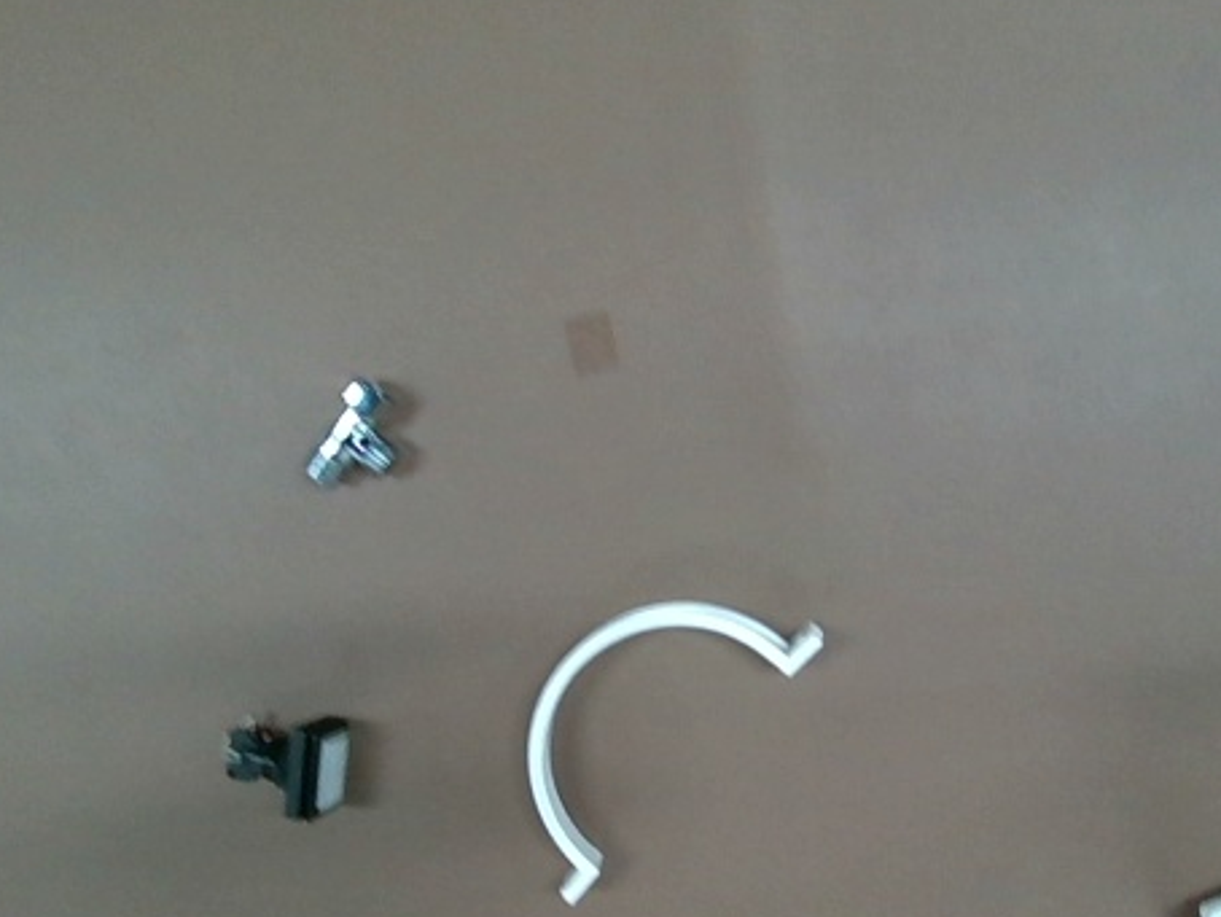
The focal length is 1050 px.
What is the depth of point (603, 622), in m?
0.558
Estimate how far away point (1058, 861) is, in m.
0.571
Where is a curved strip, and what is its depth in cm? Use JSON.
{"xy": [786, 654], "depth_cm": 54.3}
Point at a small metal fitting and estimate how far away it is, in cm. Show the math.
Pixel: (356, 445)
Endpoints: (335, 427), (395, 457)
Size in pixels = sqrt((395 - 335)**2 + (457 - 427)**2) = 67 px
Physical size ~ 3.4 cm
Distance from the camera = focal length * physical size / size in pixels = 1050 * 3.4 / 67 = 53.3 cm
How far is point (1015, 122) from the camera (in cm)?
52.4
